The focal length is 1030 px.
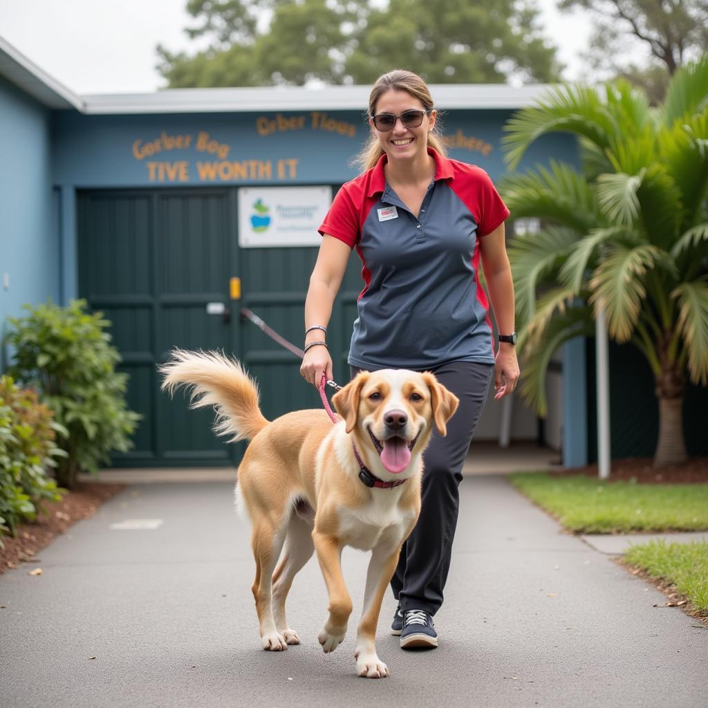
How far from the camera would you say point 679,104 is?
9.31 m

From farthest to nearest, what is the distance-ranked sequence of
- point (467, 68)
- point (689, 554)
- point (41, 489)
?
point (467, 68), point (41, 489), point (689, 554)

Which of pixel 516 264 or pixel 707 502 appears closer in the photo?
pixel 707 502

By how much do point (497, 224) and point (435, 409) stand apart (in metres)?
1.03

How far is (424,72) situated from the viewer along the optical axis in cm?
3014

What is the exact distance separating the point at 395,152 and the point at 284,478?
55.6 inches

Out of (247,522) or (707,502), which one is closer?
(247,522)

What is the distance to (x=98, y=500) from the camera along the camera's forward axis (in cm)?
869

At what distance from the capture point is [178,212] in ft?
34.2

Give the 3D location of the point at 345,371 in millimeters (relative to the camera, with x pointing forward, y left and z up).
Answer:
(10609, 89, -182)

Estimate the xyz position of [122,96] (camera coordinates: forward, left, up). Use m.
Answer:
(9.94, 2.24, 2.49)

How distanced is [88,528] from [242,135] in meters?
4.50

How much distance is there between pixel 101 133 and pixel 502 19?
23.1 meters

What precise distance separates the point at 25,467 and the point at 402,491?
143 inches

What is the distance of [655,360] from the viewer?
9289 millimetres

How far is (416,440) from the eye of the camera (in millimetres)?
3742

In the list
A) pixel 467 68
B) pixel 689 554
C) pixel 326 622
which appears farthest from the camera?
pixel 467 68

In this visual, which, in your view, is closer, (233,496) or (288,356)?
(233,496)

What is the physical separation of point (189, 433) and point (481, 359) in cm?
660

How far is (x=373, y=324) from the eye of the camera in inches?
169

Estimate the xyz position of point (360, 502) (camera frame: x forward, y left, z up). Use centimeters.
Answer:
(376, -2, -55)

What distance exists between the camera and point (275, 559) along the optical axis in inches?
164

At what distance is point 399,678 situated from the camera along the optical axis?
12.7 feet
